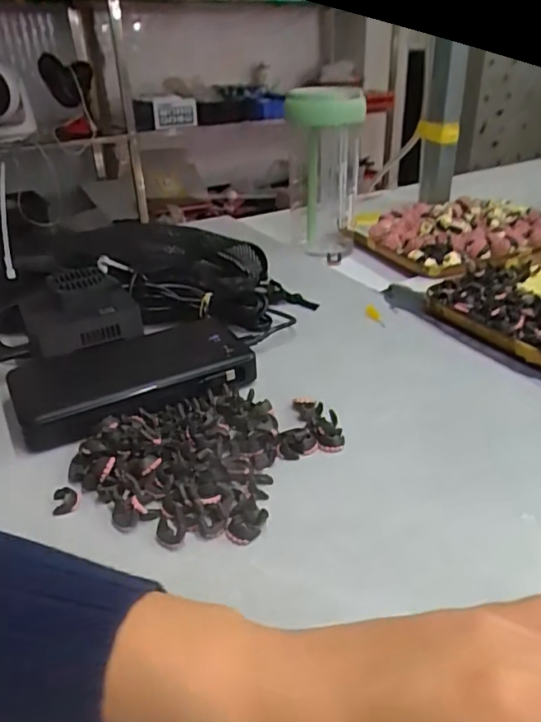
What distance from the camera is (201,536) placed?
0.921 ft

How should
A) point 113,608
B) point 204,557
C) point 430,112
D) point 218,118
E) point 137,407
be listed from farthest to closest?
1. point 218,118
2. point 430,112
3. point 137,407
4. point 204,557
5. point 113,608

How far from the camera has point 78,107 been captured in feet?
7.02

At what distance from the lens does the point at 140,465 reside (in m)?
0.31

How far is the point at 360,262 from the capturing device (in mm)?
617

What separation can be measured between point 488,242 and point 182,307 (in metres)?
0.34

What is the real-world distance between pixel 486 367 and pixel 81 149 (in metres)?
2.18

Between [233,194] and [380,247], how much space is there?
234.5 centimetres

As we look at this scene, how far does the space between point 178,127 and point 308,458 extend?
2362mm

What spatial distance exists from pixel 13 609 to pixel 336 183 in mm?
533

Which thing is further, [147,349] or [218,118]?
[218,118]

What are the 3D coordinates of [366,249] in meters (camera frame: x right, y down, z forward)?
(0.108, -0.126, 0.635)

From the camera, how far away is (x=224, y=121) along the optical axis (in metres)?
2.53

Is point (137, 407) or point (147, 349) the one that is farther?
point (147, 349)

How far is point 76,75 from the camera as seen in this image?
6.736 feet

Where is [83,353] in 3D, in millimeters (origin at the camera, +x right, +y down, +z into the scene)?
(-131, -5, 394)

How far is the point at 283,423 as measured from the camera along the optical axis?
0.36 metres

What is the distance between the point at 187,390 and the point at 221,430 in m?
0.05

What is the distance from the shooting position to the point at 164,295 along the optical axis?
461mm

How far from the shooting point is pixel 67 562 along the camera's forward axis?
0.710ft

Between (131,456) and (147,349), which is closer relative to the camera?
(131,456)

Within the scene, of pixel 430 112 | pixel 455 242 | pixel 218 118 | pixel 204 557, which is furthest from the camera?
pixel 218 118

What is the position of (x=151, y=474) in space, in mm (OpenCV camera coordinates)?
(-65, 62, 308)
